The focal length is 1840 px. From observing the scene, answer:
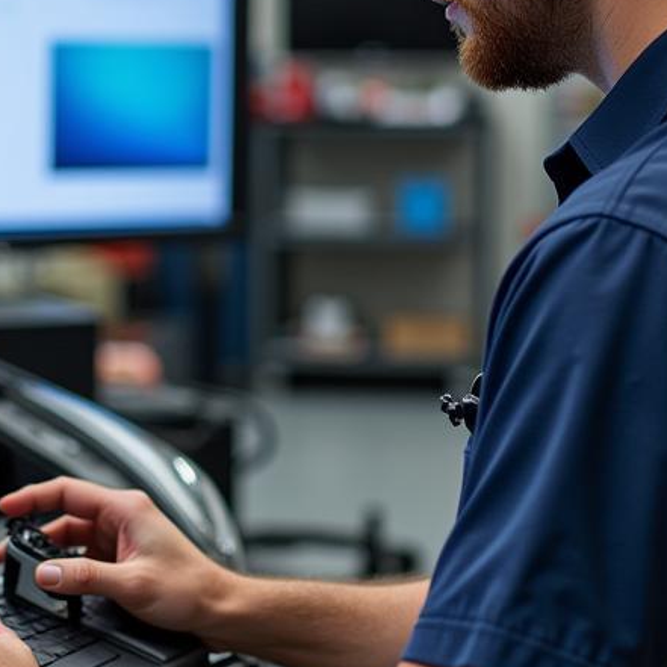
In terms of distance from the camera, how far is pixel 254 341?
29.0ft

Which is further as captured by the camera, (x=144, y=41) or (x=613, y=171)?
(x=144, y=41)

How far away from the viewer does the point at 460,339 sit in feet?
28.6

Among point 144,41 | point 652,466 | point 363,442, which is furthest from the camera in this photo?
point 363,442

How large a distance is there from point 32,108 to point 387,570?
1.52 metres

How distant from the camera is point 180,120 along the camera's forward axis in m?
3.01

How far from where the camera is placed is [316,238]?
29.1 ft

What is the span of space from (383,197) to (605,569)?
27.8 ft

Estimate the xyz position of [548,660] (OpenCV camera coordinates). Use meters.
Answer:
(0.11, 0.17, 0.99)

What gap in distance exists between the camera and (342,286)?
9502 millimetres

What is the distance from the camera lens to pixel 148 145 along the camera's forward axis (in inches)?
116

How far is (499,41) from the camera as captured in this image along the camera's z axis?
4.08 ft

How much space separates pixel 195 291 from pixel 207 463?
5540mm

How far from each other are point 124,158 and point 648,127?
182cm

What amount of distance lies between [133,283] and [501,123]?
2.21 meters

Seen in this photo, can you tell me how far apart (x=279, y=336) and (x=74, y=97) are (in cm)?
642

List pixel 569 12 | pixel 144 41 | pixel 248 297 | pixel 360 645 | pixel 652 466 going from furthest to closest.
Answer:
pixel 248 297 → pixel 144 41 → pixel 360 645 → pixel 569 12 → pixel 652 466

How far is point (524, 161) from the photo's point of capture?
955cm

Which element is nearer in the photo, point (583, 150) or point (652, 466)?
point (652, 466)

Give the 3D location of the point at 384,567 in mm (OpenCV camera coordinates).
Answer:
(108, 495, 3914)

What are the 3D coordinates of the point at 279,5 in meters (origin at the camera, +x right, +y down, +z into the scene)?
(-0.29, -1.75, 9.75)

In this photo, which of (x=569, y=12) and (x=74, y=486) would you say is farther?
(x=74, y=486)

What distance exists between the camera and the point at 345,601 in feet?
5.23
